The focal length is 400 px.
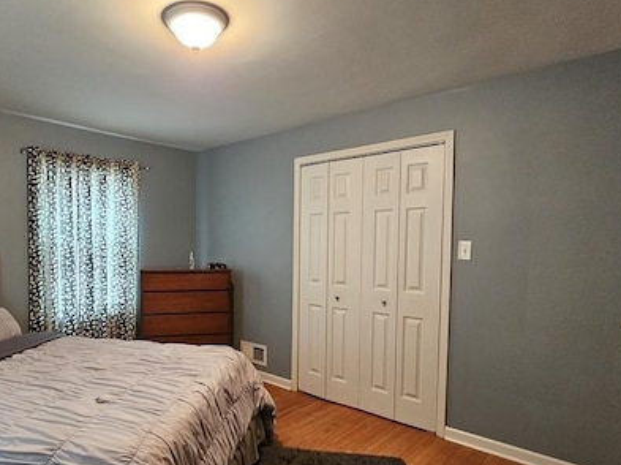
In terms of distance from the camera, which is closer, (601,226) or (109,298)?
(601,226)

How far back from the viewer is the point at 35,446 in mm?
1045

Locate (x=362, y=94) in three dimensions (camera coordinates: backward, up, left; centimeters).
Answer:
(-293, 93, -31)

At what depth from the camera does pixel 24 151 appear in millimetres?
2857

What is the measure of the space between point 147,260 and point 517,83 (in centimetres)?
324

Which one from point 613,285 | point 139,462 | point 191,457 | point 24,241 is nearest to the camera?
point 139,462

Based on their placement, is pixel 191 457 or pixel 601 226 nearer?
pixel 191 457

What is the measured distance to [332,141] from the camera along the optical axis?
11.3ft

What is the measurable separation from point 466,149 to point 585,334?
1.27m

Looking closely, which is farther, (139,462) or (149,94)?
(149,94)

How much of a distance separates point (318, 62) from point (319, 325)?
2055mm

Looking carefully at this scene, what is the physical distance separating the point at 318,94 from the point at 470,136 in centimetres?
102

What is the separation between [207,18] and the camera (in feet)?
5.68

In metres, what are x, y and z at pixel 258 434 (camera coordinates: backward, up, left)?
(-2.26, -1.21, 0.32)

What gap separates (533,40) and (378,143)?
3.66 feet

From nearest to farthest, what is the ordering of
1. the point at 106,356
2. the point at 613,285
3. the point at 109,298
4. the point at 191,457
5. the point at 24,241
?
the point at 191,457
the point at 106,356
the point at 613,285
the point at 24,241
the point at 109,298

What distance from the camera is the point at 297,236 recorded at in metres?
3.59

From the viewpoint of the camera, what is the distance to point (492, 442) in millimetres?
2647

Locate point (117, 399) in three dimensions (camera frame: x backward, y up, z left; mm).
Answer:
(-1416, -666, 771)

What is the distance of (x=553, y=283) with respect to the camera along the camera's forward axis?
2.55 meters

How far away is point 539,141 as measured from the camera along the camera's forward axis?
2654 mm

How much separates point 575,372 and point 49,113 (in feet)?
12.8

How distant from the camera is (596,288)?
8.02ft
